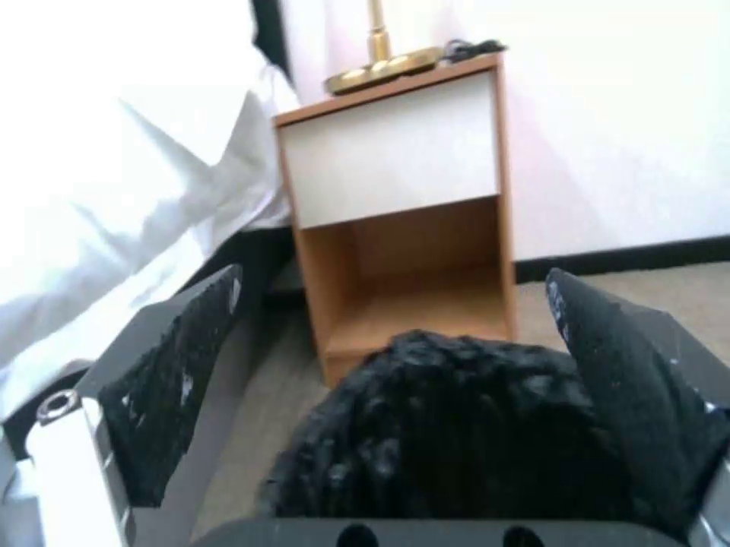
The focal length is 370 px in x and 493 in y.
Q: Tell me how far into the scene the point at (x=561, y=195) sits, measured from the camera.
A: 876 mm
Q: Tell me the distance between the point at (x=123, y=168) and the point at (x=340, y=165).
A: 343 mm
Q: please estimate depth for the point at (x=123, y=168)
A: 390 mm
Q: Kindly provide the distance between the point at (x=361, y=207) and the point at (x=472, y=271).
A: 365 mm
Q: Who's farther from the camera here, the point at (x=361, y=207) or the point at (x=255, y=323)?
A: The point at (x=255, y=323)
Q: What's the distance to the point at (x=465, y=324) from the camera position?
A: 733 mm
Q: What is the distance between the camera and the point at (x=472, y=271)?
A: 901 mm
